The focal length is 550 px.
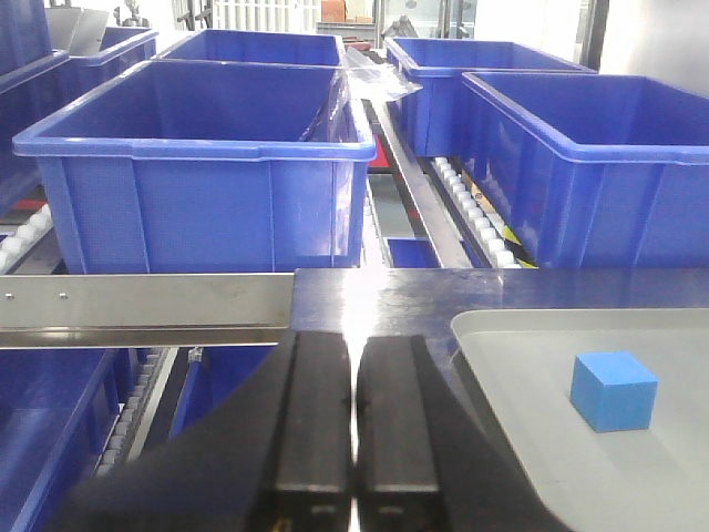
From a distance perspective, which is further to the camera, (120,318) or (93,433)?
(93,433)

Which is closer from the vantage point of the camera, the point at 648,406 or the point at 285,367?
the point at 285,367

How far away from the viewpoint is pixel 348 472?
0.08 m

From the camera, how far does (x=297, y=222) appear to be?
58.5 centimetres

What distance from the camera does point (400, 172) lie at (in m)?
0.93

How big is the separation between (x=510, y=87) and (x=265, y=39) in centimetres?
57.5

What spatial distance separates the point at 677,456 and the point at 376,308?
255mm

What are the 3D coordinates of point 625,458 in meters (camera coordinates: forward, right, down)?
(0.317, 0.163, 0.125)

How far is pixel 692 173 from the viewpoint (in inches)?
23.08

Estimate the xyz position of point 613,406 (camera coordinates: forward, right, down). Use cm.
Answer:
(32.9, 16.2, 9.9)

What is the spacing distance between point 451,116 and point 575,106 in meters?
0.21

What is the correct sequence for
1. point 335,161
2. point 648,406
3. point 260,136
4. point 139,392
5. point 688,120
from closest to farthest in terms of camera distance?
point 648,406, point 335,161, point 688,120, point 260,136, point 139,392

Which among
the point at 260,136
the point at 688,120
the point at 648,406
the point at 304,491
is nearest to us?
the point at 304,491

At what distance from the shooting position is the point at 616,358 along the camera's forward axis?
34.8 centimetres

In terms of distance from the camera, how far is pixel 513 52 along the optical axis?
1219 millimetres

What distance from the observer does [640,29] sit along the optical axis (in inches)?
42.57

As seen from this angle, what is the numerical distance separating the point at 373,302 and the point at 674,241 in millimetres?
357

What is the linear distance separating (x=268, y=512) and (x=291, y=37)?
128.5 cm

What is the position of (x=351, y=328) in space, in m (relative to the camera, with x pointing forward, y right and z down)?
(0.467, 0.009, 0.075)

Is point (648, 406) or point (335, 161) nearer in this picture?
point (648, 406)

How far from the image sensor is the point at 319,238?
59.7cm

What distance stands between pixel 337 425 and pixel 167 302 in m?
0.56

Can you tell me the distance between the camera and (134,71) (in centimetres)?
86.0
